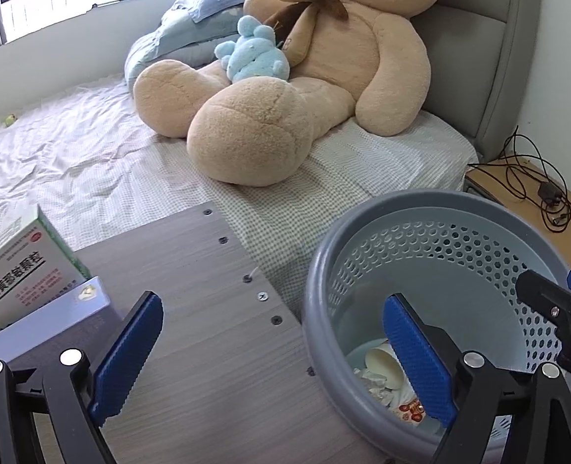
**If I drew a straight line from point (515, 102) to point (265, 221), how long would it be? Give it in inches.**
32.0 inches

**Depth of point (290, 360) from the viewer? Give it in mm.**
Depth: 197 millimetres.

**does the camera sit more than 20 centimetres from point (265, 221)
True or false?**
True

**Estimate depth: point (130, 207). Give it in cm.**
Depth: 47.2 centimetres.

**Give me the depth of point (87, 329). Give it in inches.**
Somewhere near 6.6 inches.

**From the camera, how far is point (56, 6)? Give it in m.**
Depth: 1.240 metres.

